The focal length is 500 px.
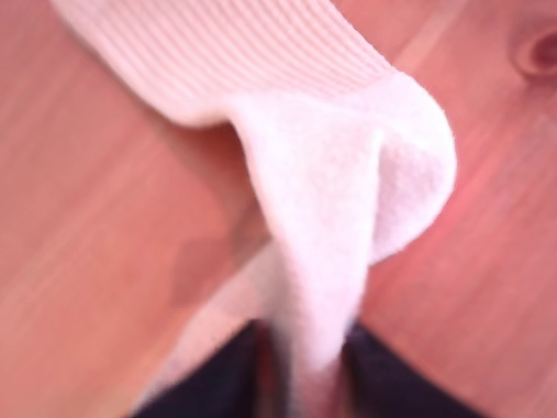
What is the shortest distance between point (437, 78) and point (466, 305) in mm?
72

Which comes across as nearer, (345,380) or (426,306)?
(345,380)

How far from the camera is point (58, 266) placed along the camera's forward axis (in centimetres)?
15.9

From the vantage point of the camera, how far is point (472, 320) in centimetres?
14.7

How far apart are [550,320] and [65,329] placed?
14.7 centimetres

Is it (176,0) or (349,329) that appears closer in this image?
(349,329)

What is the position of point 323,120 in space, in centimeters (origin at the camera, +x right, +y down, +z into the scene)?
(1.1, -2.2, 12.5)

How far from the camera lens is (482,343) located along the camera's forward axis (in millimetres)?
146

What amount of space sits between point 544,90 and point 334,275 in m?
0.097

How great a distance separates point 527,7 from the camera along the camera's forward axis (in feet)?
0.536

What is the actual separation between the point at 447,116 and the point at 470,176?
21 millimetres

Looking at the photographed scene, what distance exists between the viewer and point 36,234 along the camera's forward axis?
16.2 centimetres

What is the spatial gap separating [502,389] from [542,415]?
0.013 m

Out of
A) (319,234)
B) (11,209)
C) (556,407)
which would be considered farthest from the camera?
(11,209)

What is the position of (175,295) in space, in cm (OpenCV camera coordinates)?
(-3.2, 2.7, 15.5)

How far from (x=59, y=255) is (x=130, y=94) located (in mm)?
58

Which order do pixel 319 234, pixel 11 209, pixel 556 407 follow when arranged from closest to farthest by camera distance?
pixel 319 234
pixel 556 407
pixel 11 209

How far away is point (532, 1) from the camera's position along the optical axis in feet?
0.537

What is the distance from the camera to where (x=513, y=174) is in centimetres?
15.4

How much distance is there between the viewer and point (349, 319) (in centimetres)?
12.1

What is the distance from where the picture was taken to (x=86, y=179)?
0.539 ft

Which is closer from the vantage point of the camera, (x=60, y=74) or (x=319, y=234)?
(x=319, y=234)

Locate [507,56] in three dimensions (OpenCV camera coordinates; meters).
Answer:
(0.073, -0.049, 0.161)
